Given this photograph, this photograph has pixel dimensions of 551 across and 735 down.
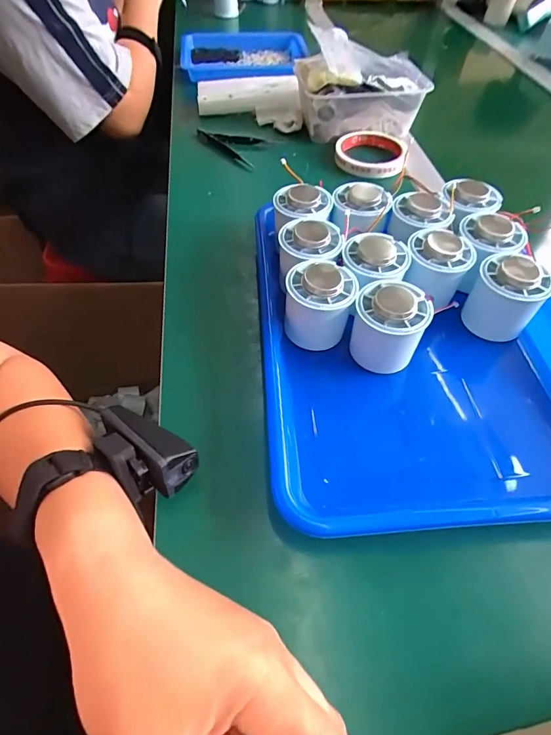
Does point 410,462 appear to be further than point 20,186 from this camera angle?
No

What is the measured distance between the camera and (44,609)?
1.104 ft

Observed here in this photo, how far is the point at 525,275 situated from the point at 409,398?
4.93 inches

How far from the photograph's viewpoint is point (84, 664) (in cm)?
15.8

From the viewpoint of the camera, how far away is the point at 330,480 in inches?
10.52

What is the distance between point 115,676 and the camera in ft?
0.509

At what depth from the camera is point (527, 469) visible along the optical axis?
272 mm

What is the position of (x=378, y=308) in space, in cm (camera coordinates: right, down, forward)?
(7.4, -4.2, 28.6)

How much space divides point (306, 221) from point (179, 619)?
30.5 centimetres

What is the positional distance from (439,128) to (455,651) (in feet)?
5.545

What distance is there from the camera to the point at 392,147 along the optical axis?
1.746ft

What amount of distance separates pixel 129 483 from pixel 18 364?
150 mm

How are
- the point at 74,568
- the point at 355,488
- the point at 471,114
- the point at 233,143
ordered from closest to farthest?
1. the point at 74,568
2. the point at 355,488
3. the point at 233,143
4. the point at 471,114

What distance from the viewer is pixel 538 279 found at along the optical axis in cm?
30.2

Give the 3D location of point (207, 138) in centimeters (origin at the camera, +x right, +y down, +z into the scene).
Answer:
(-9.4, -31.6, 54.9)

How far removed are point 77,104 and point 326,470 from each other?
590mm

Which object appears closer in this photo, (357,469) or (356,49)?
(357,469)

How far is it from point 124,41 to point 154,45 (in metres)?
0.058

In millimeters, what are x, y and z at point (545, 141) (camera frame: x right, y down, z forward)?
(1083, -906, 1598)

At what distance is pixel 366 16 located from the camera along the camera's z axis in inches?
39.24

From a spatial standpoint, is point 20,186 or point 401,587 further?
point 20,186

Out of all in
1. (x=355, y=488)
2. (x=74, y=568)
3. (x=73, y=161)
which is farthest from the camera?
(x=73, y=161)

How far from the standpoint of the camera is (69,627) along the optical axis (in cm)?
16.3
